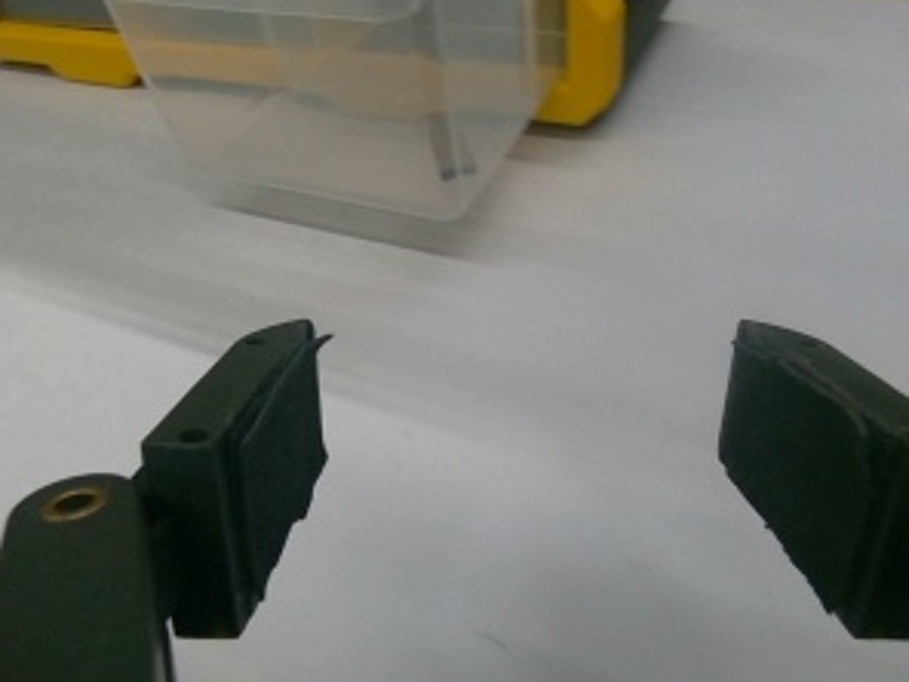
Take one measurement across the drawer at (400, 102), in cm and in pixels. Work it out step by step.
Physical size ≈ 12.9 cm
Edge pixels: (161, 102), (538, 102)
Size in pixels = 538 - 161 = 377 px
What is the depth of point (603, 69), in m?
0.249
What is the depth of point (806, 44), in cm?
32.4
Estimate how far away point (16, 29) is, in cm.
37.7
